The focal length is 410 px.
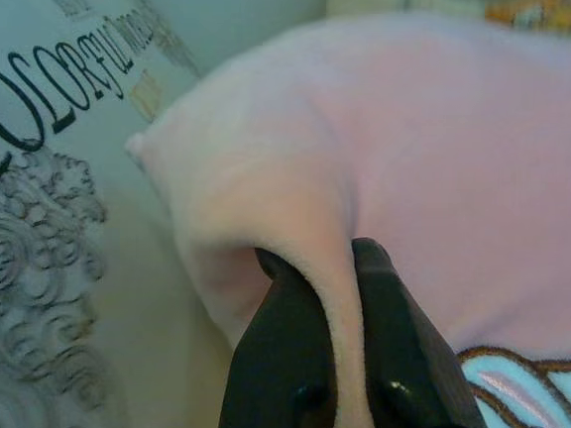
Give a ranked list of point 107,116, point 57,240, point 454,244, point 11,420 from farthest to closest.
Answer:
point 107,116 → point 57,240 → point 11,420 → point 454,244

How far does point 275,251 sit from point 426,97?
9.1 cm

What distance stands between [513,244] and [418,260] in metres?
0.027

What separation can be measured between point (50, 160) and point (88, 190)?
3.0cm

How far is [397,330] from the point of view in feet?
0.201

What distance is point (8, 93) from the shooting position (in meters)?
0.245

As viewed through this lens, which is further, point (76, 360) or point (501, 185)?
point (76, 360)

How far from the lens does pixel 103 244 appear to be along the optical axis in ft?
0.838

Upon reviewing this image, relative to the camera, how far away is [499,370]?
10.3cm

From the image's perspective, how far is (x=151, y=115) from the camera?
0.438m

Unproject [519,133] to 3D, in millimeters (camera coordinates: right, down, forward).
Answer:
(75, -26, 127)

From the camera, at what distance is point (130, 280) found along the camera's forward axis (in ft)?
0.860

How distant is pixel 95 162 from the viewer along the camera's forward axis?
0.291 m

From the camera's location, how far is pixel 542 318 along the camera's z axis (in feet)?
0.343

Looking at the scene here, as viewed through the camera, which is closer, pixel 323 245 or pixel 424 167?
pixel 323 245

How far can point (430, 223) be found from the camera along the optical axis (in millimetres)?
115

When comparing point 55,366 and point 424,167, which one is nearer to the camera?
point 424,167

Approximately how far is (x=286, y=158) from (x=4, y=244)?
163 mm

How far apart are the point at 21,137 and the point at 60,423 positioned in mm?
157

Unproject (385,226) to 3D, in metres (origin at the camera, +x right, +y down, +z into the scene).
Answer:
(0.028, 0.004, 0.115)

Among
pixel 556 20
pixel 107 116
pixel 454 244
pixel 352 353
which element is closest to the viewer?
pixel 352 353

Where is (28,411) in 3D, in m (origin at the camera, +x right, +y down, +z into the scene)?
(-0.102, 0.078, 0.163)

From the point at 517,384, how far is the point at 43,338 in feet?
0.618
